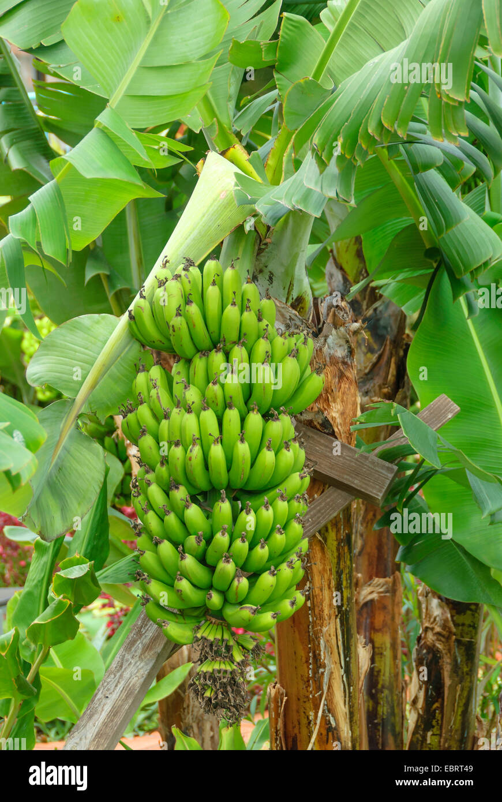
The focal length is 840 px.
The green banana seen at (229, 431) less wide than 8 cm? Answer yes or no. Yes.
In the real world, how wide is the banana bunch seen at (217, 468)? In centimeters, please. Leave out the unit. 32
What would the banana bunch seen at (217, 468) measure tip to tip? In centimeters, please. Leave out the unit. 87
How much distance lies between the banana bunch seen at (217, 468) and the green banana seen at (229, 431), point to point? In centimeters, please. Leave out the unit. 7
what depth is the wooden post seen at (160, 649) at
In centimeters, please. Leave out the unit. 166
